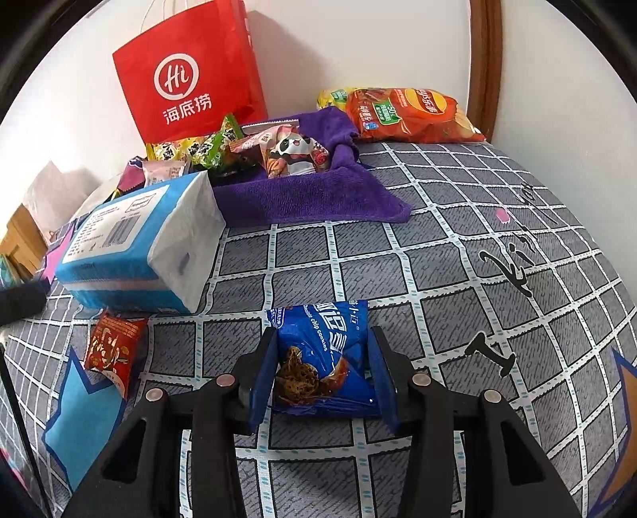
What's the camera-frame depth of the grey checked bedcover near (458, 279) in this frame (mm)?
approximately 137 millimetres
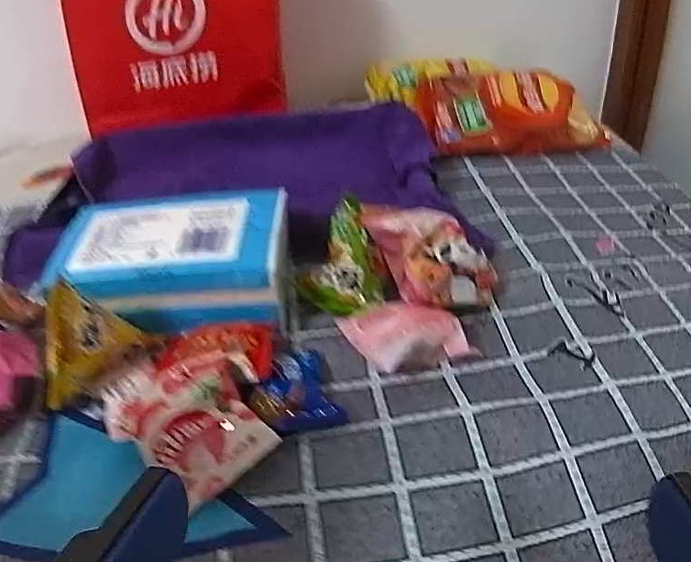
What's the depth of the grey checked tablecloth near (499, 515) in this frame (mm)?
approximately 237 millimetres
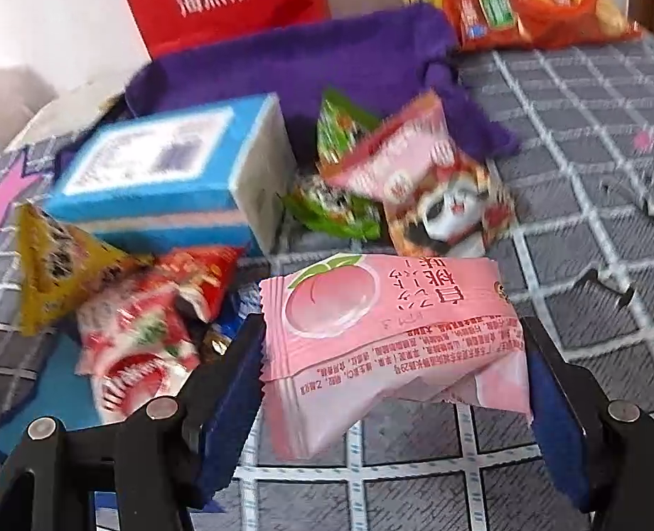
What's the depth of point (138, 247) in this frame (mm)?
approximately 259 millimetres
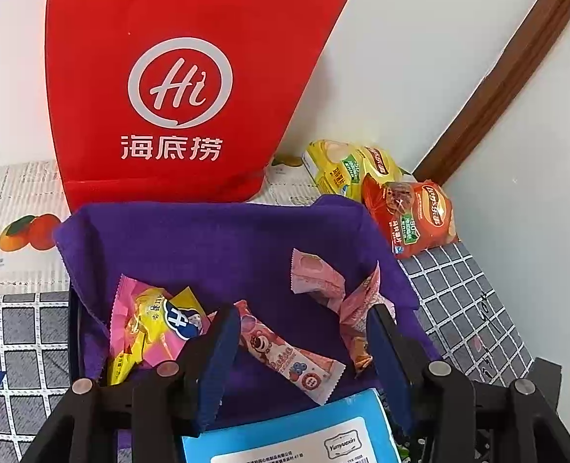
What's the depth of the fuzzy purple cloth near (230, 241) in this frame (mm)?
approximately 316 millimetres
